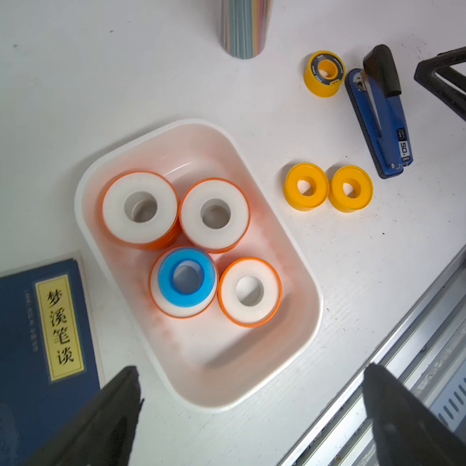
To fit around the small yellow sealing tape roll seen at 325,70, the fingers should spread 2.1 inches.
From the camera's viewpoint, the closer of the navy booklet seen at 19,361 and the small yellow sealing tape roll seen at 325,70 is the navy booklet.
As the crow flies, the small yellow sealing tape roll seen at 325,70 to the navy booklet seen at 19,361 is 19.0 inches.
